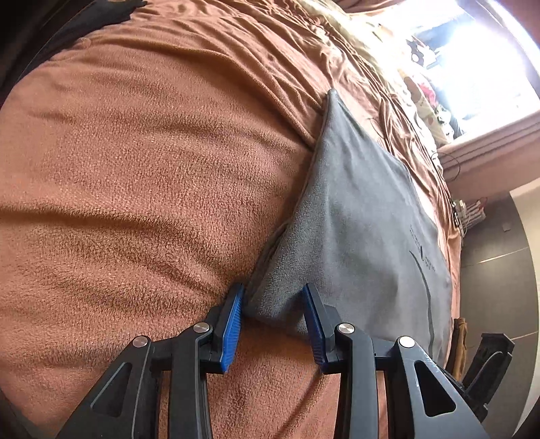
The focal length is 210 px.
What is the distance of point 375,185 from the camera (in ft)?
0.82

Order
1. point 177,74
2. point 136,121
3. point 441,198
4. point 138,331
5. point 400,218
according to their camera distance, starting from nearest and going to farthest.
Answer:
point 138,331, point 136,121, point 177,74, point 400,218, point 441,198

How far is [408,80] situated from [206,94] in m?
1.62

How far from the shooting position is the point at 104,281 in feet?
0.26

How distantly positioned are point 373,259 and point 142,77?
281mm

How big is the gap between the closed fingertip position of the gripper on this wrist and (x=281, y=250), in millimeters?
26

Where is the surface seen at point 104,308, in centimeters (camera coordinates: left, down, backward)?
(8.5, 3.7, -7.6)

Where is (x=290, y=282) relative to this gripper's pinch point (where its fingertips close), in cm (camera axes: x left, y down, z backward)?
(-1.2, -0.5, 0.1)

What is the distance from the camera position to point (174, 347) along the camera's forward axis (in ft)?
0.22

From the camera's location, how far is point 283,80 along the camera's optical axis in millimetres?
217

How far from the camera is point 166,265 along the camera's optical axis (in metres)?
0.10

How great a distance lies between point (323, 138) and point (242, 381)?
0.744 feet

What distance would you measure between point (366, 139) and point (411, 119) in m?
0.93

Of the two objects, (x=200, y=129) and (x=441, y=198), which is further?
(x=441, y=198)

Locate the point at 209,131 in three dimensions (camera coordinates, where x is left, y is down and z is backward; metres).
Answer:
(0.046, -0.077, -0.139)

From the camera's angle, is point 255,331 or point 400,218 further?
point 400,218

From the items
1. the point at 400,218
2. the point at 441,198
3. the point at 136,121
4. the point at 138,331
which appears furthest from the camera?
the point at 441,198

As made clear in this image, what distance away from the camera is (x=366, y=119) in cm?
38.4

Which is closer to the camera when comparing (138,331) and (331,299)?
(138,331)

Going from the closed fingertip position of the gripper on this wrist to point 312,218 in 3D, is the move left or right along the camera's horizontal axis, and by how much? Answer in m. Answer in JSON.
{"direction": "right", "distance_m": 0.030}

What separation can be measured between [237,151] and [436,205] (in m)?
0.72

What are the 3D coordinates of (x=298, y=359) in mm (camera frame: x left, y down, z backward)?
(-19, 89, -131)

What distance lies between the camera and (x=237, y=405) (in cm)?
9.8

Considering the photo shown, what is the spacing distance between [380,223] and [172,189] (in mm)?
226

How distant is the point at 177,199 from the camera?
0.377ft

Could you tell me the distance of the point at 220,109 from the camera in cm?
14.8

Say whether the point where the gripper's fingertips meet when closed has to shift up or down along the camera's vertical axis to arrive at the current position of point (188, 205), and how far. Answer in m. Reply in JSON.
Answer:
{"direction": "up", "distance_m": 0.052}
